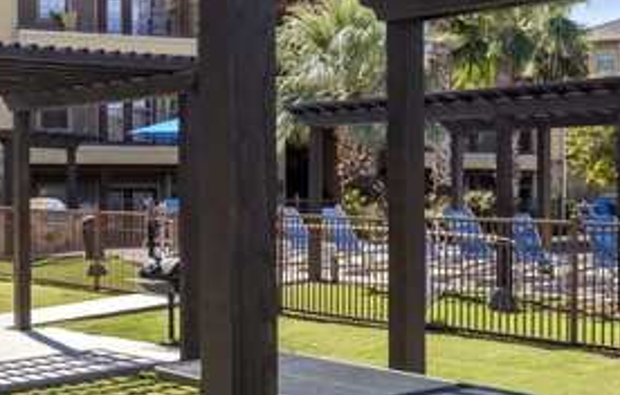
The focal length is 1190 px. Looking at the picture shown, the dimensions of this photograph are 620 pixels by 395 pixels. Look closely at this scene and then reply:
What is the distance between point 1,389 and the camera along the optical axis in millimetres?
10431

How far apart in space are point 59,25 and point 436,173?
1121 centimetres

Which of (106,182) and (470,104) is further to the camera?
(106,182)

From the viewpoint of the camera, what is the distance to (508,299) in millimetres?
14615

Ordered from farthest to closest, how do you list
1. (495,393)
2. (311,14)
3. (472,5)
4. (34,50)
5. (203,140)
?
(311,14), (34,50), (472,5), (495,393), (203,140)

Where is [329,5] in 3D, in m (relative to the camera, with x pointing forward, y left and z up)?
(27.57, -0.46, 4.41)

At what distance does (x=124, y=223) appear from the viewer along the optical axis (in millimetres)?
18683

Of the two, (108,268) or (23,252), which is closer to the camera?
(23,252)

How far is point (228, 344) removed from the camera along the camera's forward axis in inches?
140

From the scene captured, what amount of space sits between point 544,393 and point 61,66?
583cm

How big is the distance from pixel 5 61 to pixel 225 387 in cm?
889

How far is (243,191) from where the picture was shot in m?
3.54

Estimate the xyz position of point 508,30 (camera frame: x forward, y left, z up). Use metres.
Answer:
(25.80, -4.34, 3.65)

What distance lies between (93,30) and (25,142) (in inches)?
802

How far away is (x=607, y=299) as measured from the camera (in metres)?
13.4

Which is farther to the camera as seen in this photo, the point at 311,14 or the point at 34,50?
the point at 311,14

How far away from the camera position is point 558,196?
42682mm

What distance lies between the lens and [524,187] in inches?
1691

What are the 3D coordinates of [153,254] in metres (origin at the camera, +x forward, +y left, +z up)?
(14.82, 1.90, -0.71)

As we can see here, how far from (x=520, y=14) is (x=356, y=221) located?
39.6ft

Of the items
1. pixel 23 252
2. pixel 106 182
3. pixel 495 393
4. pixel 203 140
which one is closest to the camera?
pixel 203 140

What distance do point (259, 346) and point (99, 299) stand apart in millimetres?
14005

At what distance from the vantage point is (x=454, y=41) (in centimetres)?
2607
